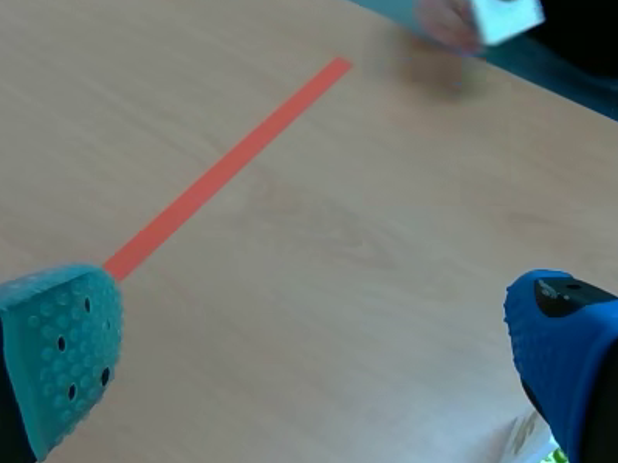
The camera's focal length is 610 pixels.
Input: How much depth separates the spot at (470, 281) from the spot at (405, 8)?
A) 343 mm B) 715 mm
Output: B) 715 mm
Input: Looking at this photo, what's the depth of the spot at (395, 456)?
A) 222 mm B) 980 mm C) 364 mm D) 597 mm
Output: C) 364 mm
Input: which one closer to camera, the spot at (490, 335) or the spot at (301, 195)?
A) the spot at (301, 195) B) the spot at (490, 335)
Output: B) the spot at (490, 335)
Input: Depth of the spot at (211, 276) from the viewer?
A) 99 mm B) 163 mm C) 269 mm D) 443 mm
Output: D) 443 mm
